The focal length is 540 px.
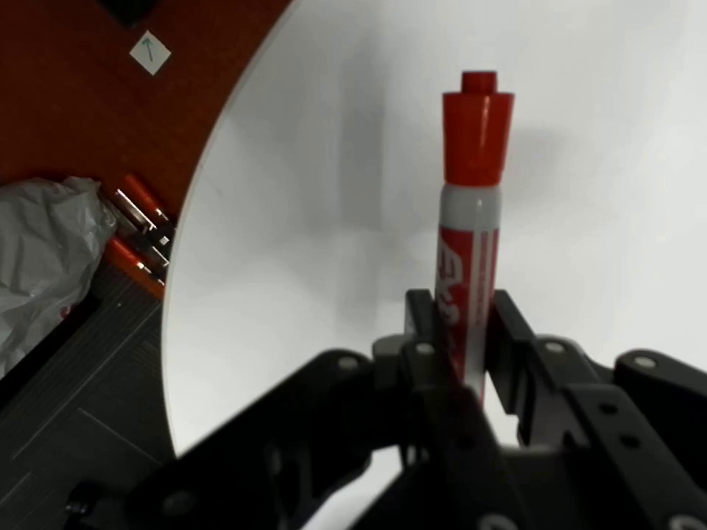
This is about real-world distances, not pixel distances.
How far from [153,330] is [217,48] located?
0.582 m

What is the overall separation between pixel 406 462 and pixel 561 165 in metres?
0.174

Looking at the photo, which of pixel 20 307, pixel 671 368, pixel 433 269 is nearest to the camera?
pixel 671 368

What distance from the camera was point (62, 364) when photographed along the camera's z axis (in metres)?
1.173

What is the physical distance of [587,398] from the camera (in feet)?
0.326

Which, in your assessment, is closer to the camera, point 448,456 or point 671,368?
point 448,456

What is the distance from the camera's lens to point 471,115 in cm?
13.1

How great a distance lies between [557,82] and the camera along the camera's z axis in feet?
0.739

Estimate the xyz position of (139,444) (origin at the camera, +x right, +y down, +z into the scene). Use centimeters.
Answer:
(-49.7, 41.7, 125.8)

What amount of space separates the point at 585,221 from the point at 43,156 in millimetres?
1014

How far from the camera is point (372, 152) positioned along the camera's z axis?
233mm

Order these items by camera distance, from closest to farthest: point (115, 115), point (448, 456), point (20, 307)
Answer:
point (448, 456) → point (20, 307) → point (115, 115)

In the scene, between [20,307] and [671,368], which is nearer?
[671,368]

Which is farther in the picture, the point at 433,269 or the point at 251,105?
the point at 433,269

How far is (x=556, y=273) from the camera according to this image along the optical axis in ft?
0.854

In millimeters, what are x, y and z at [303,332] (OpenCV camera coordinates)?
(-25, 33, 267)

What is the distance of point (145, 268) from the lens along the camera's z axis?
1063mm

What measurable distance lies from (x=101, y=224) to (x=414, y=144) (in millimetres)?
888

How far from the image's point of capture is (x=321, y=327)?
0.877ft

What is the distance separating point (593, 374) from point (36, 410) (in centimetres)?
138.3

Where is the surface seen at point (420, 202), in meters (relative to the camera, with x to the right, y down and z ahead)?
(0.030, -0.028, 0.244)

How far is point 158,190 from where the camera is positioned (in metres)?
1.014

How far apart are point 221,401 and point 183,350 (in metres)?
0.035
